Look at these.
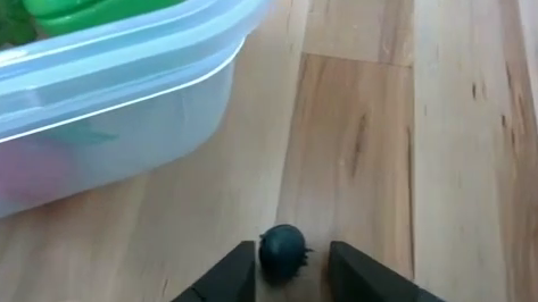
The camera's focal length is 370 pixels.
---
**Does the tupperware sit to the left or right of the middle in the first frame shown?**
left

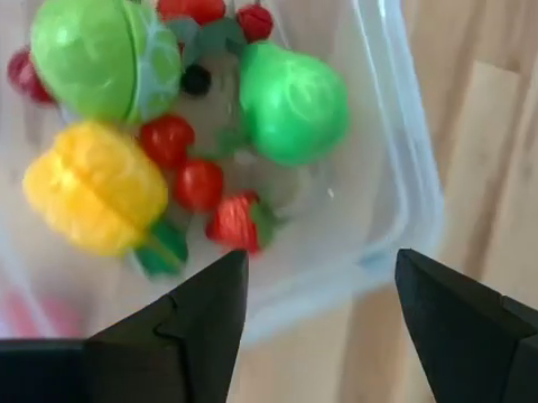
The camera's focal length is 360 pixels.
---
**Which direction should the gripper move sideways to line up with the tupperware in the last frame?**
right

